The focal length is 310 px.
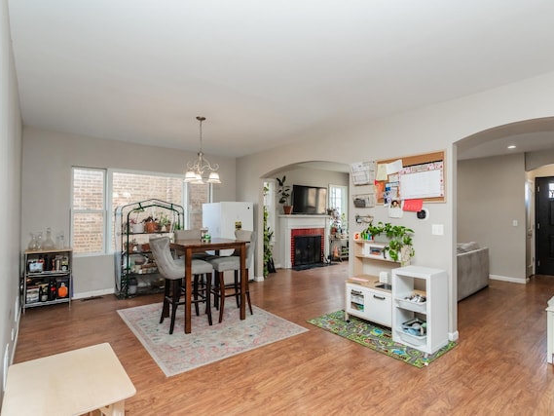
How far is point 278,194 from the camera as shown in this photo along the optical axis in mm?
7895

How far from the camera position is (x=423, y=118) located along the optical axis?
11.5 ft

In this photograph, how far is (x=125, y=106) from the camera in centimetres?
369

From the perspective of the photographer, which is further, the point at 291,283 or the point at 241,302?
the point at 291,283

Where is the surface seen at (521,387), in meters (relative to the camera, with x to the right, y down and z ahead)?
(1.87, 1.37, 2.32)

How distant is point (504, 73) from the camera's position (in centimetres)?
265

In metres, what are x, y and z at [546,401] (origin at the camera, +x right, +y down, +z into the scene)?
(1.90, 1.37, 2.13)

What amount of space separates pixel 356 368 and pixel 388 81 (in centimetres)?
259

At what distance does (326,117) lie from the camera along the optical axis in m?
3.96

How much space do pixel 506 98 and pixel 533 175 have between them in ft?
16.5

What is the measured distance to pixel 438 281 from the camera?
3.05m

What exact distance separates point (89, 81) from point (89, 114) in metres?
1.14

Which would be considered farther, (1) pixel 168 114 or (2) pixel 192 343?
(1) pixel 168 114

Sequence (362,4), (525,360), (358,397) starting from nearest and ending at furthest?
(362,4) → (358,397) → (525,360)

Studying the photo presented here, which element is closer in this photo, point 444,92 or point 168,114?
point 444,92

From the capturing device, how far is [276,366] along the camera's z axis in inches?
107

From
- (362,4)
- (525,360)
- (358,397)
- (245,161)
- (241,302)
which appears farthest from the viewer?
(245,161)

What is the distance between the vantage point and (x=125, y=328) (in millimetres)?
3658

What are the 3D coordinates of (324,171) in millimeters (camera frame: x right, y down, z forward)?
(1349, -1008, 8747)

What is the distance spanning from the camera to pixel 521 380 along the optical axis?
2.41 meters

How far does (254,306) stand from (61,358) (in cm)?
287

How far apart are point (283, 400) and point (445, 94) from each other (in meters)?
3.16

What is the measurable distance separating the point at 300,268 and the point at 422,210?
4.44 metres
